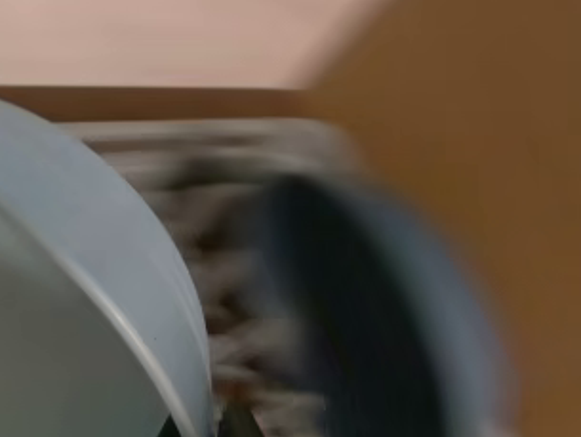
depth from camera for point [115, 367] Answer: 11.8cm
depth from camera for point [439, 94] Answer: 61.2cm
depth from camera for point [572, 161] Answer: 54.3cm
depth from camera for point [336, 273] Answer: 39.7cm
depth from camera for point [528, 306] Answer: 57.6cm
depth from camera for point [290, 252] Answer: 41.2cm
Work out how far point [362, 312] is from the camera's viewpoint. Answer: 38.9cm
